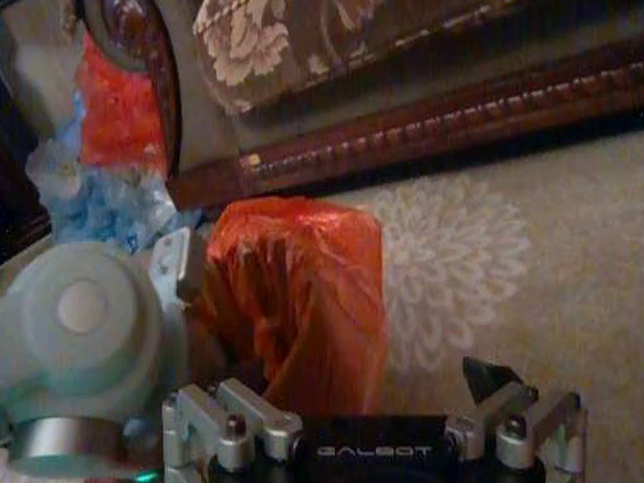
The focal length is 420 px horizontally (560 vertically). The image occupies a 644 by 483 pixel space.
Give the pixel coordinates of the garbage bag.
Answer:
(303, 287)

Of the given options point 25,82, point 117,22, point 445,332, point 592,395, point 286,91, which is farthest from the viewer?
point 25,82

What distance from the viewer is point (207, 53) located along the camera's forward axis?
0.850 metres

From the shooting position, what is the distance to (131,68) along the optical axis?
3.330ft

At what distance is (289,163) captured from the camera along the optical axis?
38.45 inches

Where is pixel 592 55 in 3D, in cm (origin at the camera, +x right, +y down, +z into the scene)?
(45.0, -23.2, 66.8)

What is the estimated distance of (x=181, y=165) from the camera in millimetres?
1115

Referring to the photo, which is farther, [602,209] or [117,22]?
[117,22]

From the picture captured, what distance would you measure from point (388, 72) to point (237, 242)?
0.477 meters

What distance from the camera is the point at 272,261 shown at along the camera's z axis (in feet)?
1.451

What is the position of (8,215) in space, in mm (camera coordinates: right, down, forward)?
(-1417, -88, 1929)

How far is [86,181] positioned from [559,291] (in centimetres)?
129.3

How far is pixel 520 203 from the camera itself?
75.7 centimetres

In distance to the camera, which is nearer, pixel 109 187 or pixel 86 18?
pixel 86 18

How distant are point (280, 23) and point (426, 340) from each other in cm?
49.0

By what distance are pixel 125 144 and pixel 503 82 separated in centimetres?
99.9

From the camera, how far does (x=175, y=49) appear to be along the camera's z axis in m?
0.953

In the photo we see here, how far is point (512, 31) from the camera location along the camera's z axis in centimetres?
69.7
